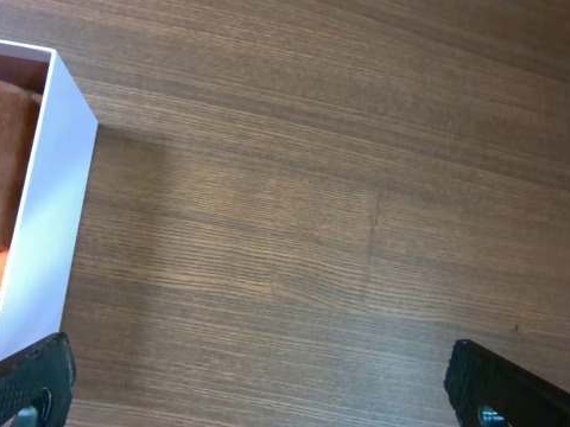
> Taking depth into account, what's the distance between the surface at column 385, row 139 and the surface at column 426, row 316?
Roughly 6.0 in
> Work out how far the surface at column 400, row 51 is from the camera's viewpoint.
Roughly 14.6 in
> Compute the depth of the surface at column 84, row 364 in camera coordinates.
Roughly 10.1 in
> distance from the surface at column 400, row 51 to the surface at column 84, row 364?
Roughly 14.8 in
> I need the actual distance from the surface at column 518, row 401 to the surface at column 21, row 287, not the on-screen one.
Roughly 8.4 in
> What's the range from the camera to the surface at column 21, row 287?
Roughly 7.5 in
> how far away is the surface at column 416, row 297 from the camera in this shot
Roughly 12.5 in
